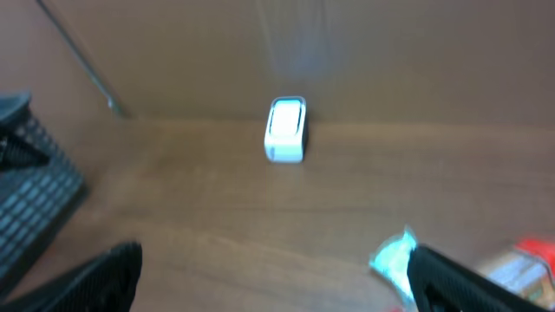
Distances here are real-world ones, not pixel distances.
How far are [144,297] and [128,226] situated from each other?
0.192 metres

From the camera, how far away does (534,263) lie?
35.4 cm

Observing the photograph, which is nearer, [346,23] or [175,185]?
[346,23]

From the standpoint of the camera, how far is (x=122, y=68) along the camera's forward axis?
3.046 feet

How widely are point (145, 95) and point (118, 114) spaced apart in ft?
0.770

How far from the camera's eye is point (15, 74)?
0.905 meters

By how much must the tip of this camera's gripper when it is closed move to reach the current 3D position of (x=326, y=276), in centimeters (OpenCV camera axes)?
(8.4, 16.3, 36.2)

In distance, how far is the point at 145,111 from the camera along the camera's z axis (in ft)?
3.447

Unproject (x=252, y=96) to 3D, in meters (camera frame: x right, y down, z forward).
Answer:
(-0.064, -0.167, 0.810)

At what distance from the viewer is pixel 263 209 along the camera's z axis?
58.7cm

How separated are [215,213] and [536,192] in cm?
59.4

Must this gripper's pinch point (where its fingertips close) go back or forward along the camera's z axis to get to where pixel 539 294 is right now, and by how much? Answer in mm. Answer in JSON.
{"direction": "forward", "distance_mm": 249}

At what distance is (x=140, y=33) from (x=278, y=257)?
2.354 feet

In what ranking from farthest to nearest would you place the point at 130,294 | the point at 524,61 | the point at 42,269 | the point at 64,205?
1. the point at 64,205
2. the point at 42,269
3. the point at 524,61
4. the point at 130,294

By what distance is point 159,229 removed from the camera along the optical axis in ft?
2.017

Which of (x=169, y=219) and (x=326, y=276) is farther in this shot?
(x=169, y=219)

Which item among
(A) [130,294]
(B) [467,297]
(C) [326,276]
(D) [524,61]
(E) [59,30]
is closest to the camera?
(B) [467,297]

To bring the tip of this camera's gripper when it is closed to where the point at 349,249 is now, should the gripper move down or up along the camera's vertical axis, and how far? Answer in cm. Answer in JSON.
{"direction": "down", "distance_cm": 12.7}

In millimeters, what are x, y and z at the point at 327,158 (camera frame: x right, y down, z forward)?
(121, 8, 653)

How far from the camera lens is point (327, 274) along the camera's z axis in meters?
0.459

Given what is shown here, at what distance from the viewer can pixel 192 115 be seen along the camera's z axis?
38.02 inches

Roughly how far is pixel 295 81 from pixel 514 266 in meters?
0.554

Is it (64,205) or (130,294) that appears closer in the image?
(130,294)

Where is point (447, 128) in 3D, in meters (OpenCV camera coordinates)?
(0.389, -0.059, 0.632)

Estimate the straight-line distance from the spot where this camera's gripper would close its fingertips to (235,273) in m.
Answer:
0.446

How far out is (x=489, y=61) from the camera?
0.536m

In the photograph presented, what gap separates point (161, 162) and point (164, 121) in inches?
8.71
